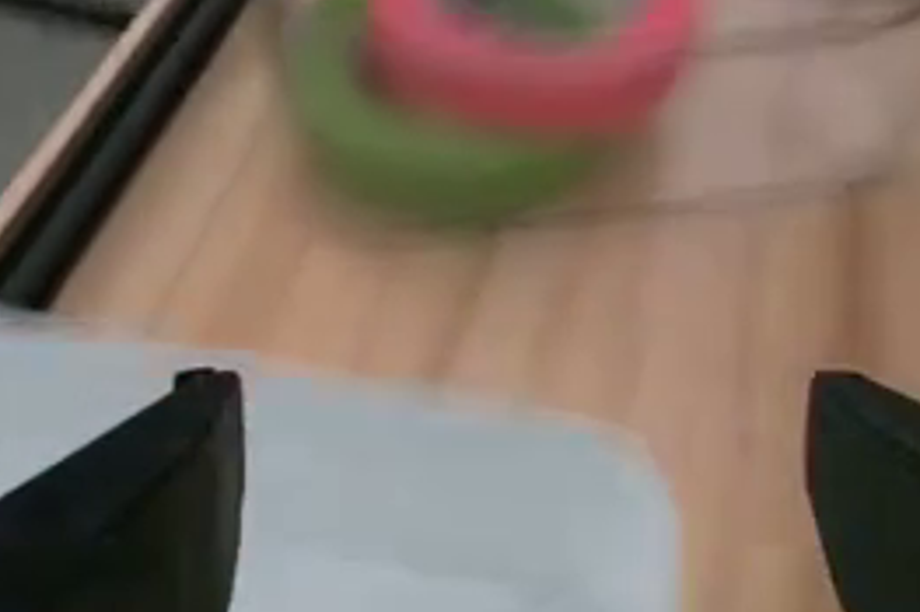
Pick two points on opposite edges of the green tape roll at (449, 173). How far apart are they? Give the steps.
Real size ≈ 10.5 cm
Edge pixels: (290, 43), (535, 206)
Apparent size = √((535 − 290)² + (206 − 43)²) = 294 px
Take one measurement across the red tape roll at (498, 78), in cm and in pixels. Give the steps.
Real size ≈ 11.5 cm
Edge pixels: (372, 6), (697, 6)
Apparent size = 697 − 372 = 325 px
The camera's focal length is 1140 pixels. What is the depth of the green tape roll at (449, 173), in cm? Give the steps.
Distance from the camera = focal length × real size ÷ apparent size = 1140 × 10.5 ÷ 294 = 40.7 cm
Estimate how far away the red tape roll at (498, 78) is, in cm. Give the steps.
Distance from the camera = focal length × real size ÷ apparent size = 1140 × 11.5 ÷ 325 = 40.3 cm
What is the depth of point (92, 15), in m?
1.792
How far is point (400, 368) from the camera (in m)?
0.361
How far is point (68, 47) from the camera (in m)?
1.731
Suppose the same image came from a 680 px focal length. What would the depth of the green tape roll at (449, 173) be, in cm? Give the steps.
Distance from the camera = focal length × real size ÷ apparent size = 680 × 10.5 ÷ 294 = 24.3 cm
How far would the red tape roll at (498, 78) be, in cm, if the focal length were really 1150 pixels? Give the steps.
Distance from the camera = focal length × real size ÷ apparent size = 1150 × 11.5 ÷ 325 = 40.7 cm
